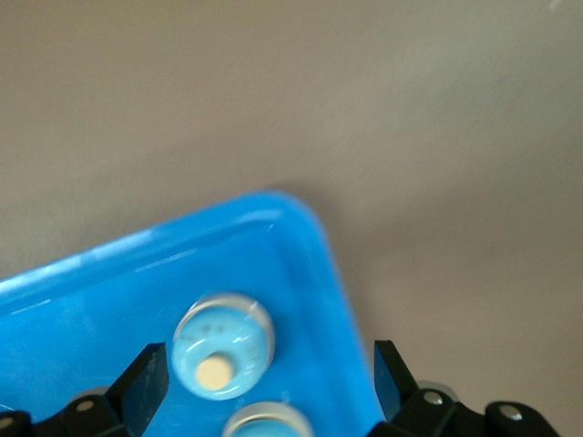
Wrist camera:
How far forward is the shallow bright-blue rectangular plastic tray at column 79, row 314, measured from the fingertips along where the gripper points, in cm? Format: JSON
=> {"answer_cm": 7.2}
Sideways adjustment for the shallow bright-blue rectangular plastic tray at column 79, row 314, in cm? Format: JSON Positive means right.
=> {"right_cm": -13.3}
